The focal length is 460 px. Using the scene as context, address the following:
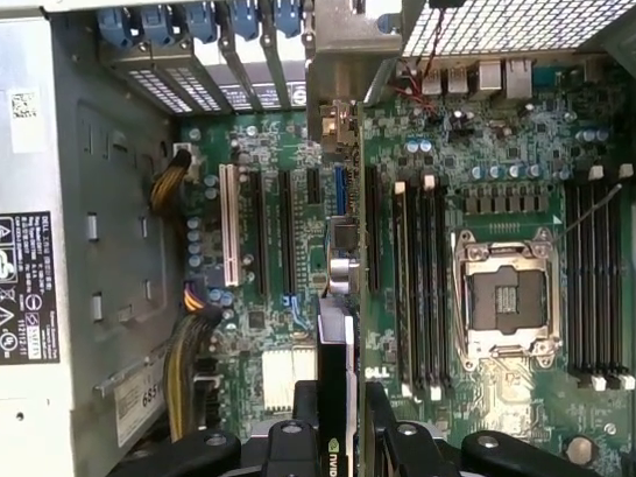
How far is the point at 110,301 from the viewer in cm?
22.9

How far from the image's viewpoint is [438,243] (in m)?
0.33

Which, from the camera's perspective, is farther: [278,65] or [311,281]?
[311,281]

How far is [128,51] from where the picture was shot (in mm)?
224

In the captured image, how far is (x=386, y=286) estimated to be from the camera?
1.098ft

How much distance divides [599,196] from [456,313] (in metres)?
0.13

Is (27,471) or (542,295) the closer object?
(27,471)

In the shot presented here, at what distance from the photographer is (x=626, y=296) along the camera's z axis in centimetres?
33.2

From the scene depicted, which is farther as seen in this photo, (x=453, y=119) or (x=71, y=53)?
(x=453, y=119)

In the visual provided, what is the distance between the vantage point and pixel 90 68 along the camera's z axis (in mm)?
219

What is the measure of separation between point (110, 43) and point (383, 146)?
0.611 ft

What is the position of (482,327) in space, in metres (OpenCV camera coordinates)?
(0.119, 0.064, 0.333)

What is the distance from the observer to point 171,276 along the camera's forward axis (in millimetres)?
318

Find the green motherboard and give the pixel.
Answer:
[481,145]

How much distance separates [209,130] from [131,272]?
12.7 centimetres

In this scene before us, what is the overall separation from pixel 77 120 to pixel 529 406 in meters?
0.34

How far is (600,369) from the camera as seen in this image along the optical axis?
1.084 feet

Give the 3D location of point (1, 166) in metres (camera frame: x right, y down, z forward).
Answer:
(-0.133, -0.030, 0.189)
